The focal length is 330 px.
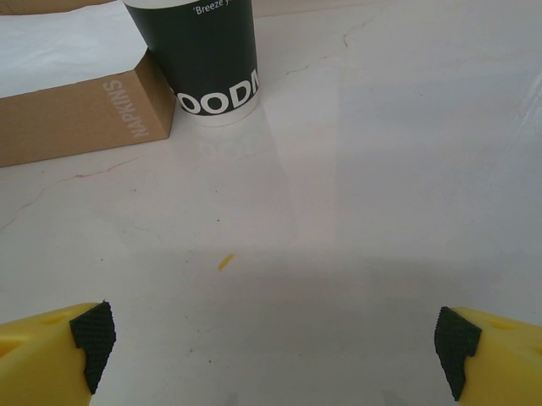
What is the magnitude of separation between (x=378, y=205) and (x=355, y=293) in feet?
0.18

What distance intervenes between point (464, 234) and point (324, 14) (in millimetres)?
284

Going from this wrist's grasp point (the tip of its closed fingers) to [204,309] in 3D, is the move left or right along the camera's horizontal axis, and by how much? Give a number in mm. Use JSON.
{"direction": "left", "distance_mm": 34}

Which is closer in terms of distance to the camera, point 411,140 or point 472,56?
point 411,140

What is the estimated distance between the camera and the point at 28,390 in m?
0.06

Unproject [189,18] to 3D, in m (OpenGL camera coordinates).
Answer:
(-0.045, 0.104, -0.186)

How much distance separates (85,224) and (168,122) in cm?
9.7

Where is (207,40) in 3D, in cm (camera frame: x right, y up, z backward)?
(-3.7, 9.8, -19.9)

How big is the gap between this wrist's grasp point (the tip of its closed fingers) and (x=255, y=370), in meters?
0.07

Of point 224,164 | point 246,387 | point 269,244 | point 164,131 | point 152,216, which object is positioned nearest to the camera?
point 246,387

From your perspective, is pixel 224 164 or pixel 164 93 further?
pixel 164 93

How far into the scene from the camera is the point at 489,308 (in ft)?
0.49

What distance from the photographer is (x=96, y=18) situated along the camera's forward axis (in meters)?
0.32

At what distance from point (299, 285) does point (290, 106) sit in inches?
5.87

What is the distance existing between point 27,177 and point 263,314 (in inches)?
8.56

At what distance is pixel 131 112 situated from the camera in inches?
9.28

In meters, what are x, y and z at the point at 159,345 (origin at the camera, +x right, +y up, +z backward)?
(-0.053, -0.069, -0.159)

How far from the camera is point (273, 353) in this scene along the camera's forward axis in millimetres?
150

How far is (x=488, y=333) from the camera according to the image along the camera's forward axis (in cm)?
7.3

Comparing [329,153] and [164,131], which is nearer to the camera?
[329,153]

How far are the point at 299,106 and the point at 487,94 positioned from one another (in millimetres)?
135

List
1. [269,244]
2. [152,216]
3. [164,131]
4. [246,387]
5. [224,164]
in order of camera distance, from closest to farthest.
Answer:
[246,387], [269,244], [152,216], [224,164], [164,131]

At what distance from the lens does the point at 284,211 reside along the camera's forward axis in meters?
0.20

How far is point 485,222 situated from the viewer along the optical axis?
0.573 feet

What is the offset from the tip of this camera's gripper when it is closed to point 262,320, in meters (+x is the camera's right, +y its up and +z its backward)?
(-0.004, -0.023, -0.066)

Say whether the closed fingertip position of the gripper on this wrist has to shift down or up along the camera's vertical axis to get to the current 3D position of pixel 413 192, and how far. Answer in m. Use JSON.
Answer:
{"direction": "up", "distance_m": 0.040}

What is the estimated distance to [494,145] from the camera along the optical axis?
0.676ft
